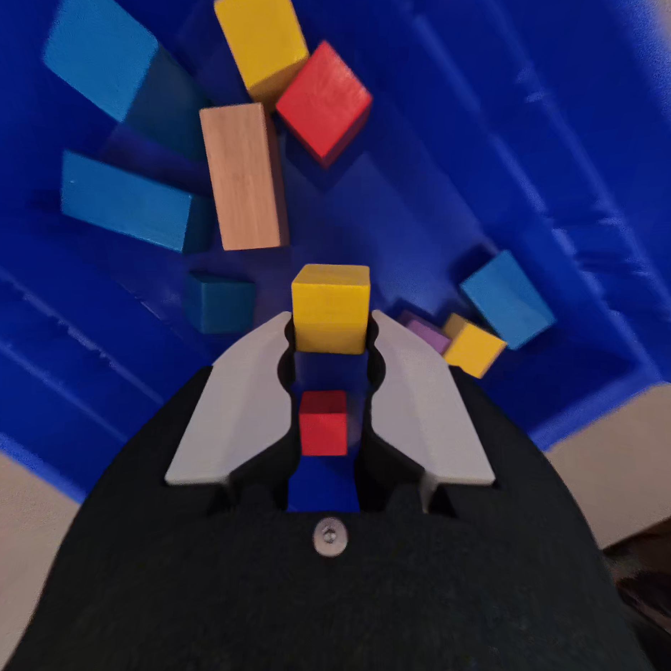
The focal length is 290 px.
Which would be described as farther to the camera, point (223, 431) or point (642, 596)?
point (642, 596)

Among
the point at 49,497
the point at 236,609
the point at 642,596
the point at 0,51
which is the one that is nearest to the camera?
the point at 236,609

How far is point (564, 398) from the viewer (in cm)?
15.2

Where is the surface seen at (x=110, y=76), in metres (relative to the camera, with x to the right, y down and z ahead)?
(-0.076, -0.088, 0.098)

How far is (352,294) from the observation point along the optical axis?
10.7 cm

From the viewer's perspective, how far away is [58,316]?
0.137 metres

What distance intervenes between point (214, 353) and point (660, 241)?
21.4 centimetres

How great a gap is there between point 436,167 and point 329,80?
69 mm

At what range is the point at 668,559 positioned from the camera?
1.078 feet

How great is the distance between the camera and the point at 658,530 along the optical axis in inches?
12.87

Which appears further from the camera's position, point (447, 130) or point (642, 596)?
point (642, 596)

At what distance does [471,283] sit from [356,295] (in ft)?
0.272

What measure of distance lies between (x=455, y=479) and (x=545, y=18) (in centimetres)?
11.1

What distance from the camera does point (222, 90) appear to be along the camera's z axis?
0.487 ft

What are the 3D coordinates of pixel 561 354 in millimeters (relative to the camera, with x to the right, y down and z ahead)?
(134, 11, 173)

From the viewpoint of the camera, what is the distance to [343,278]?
11.4cm

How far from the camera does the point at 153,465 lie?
6.4 centimetres

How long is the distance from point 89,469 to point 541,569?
144 mm

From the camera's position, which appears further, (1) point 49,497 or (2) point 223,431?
(1) point 49,497

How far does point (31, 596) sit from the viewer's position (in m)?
0.282

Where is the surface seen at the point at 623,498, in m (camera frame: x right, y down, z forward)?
(0.224, 0.127, 0.226)

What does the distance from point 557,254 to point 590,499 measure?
0.711ft

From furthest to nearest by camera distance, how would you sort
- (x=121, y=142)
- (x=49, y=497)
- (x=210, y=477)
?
1. (x=49, y=497)
2. (x=121, y=142)
3. (x=210, y=477)
